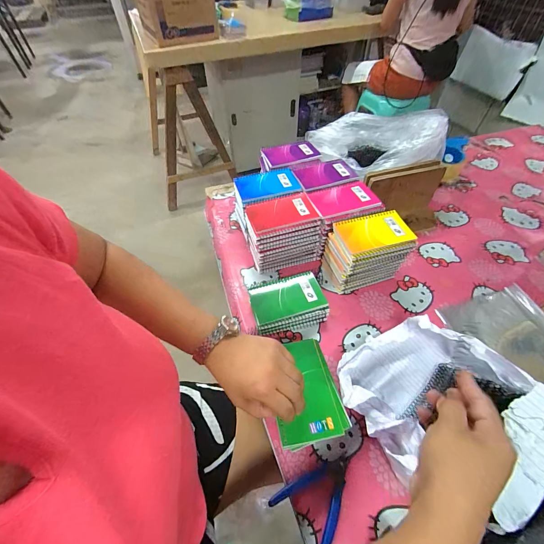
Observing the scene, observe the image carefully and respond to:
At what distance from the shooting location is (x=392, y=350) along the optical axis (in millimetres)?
489

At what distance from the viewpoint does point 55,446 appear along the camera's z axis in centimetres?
15.5

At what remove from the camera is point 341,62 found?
173.0cm

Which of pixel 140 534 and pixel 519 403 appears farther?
pixel 519 403

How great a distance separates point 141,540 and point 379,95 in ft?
5.95

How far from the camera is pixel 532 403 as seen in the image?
0.37 metres

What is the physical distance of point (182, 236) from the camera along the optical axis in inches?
70.62

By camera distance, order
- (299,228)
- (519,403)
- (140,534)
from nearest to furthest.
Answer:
(140,534) < (519,403) < (299,228)

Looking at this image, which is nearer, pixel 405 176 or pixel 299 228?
pixel 299 228

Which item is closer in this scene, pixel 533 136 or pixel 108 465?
pixel 108 465

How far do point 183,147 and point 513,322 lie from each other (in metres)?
2.15

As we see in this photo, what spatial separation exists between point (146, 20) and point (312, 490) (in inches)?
67.96

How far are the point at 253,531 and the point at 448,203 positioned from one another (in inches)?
43.84

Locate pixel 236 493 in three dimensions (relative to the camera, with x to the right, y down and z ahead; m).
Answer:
(-0.058, 0.364, 0.467)

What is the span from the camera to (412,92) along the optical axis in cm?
138.9

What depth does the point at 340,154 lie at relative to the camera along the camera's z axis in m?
0.74

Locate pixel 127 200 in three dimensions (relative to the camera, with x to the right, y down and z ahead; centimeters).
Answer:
(-95.6, -47.5, 187.7)

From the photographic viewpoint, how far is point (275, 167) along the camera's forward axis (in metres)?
0.66

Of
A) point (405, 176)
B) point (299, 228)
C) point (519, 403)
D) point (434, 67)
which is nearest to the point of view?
point (519, 403)

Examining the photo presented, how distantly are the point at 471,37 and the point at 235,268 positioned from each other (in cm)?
178.2

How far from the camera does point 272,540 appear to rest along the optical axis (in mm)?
849

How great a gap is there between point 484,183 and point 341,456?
79.6 cm

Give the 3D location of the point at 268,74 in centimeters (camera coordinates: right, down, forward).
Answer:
(-1.9, -109.7, 158.1)
